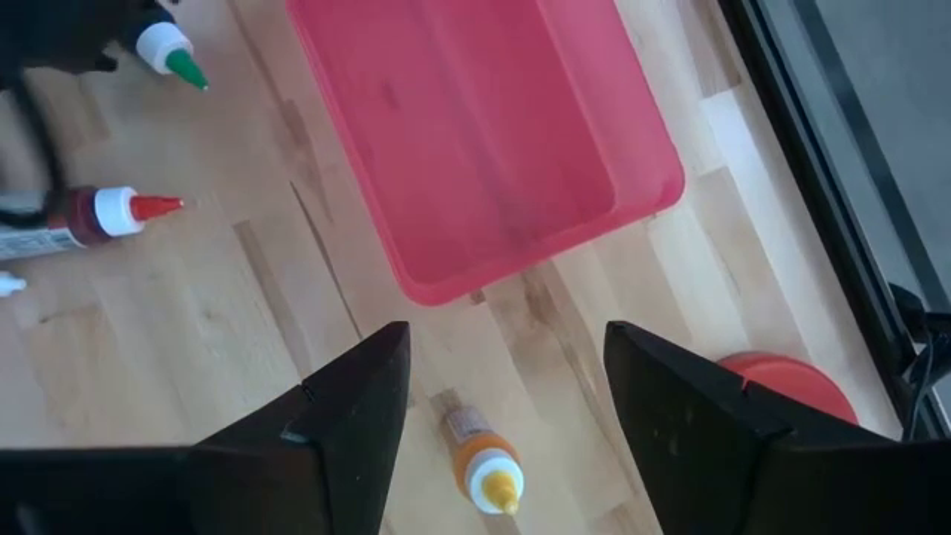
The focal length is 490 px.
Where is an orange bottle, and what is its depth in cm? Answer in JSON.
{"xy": [491, 477], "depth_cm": 22.8}
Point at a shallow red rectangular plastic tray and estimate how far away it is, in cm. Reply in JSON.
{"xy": [486, 94], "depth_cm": 34.5}
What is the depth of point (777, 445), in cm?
6.1
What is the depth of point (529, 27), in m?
0.35
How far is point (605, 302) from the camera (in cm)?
34.9
